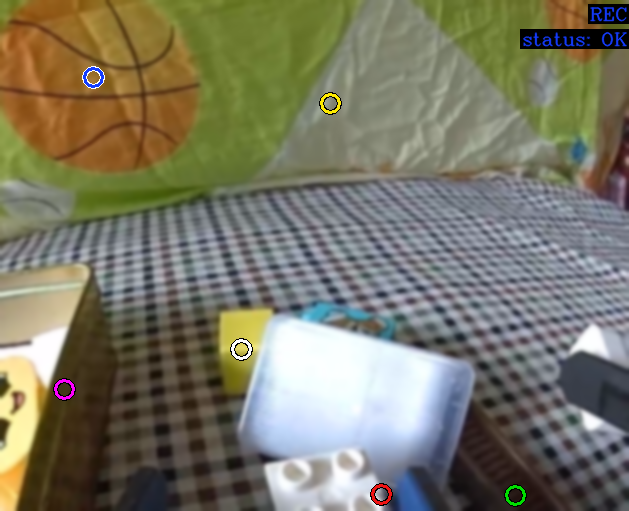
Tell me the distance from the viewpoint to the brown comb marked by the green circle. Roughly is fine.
13 centimetres or so.
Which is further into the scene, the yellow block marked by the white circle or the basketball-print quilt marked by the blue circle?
It's the basketball-print quilt.
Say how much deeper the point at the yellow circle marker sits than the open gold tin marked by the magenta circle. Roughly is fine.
It's 25 centimetres farther away.
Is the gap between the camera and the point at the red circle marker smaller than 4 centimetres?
No
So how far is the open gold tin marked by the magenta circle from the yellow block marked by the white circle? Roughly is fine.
8 centimetres
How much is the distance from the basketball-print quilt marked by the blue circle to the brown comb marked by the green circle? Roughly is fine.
roughly 35 centimetres
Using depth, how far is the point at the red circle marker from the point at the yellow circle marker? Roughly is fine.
About 34 centimetres.
